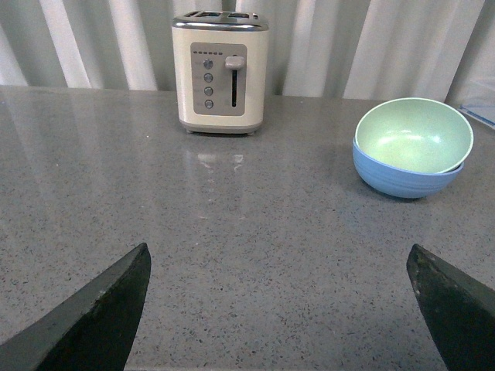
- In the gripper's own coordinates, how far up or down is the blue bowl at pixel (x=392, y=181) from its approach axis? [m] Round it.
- For the arm to point straight at the blue bowl at pixel (x=392, y=181), its up/down shift in the gripper's frame is 0.10 m down.
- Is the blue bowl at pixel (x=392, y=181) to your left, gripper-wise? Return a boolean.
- False
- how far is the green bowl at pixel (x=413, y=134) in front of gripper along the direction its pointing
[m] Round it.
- About 0.34 m, forward only.
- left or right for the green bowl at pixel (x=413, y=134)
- I'd say right.
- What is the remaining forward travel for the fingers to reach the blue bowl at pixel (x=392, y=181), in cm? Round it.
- Around 25 cm to go.
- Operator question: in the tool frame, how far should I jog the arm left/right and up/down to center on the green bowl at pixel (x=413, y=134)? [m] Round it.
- It's 0.23 m to the right and 0.08 m down.
